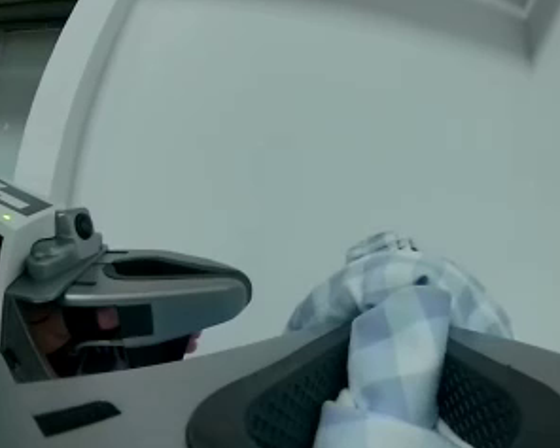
Operator: Along the viewing direction, how far away is pixel column 358, row 114, in meters? Answer in a sentence.
Robot: The camera sees pixel column 358, row 114 at a depth of 0.480 m.
Operator: What is the distance between the camera and the cloth at column 383, row 405, in meters? Answer in a sentence.
Robot: The depth of the cloth at column 383, row 405 is 0.084 m.
Operator: Which is the closer of the two, pixel column 419, row 331 or pixel column 176, row 103? Answer in a sentence.
Robot: In the depth comparison of pixel column 419, row 331 and pixel column 176, row 103, the closer one is pixel column 419, row 331.
